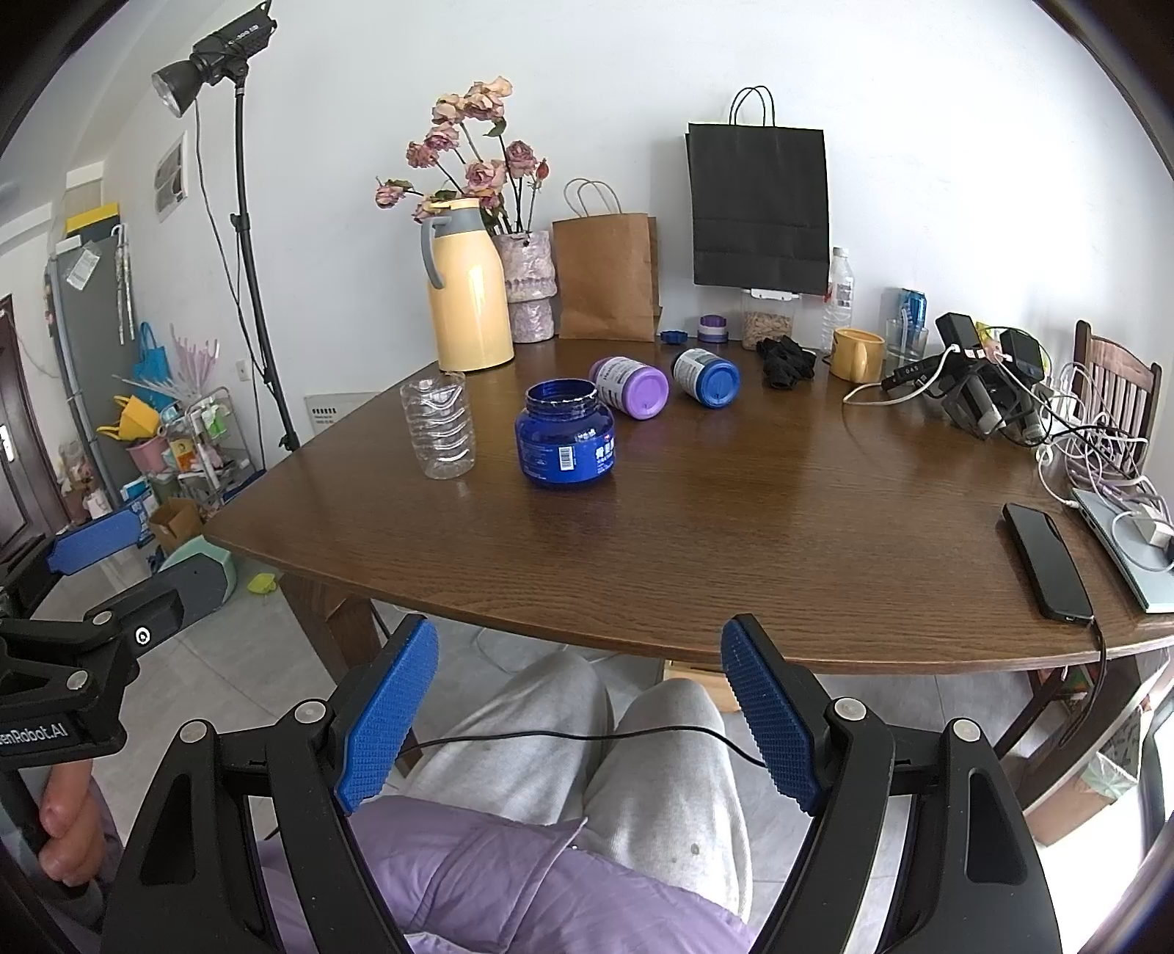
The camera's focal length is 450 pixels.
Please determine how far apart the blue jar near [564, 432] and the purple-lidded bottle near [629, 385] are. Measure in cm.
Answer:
My estimate is 15.3 cm.
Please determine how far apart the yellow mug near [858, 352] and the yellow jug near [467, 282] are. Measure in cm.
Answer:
My estimate is 63.7 cm.
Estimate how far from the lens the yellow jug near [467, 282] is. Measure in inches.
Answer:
Approximately 26.2 in.
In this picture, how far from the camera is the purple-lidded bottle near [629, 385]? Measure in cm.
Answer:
Close to 48.6 cm.
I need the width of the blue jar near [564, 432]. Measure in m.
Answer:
Around 0.085 m, I'd say.
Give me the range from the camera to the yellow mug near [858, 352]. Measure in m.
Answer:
Depth: 0.582 m.
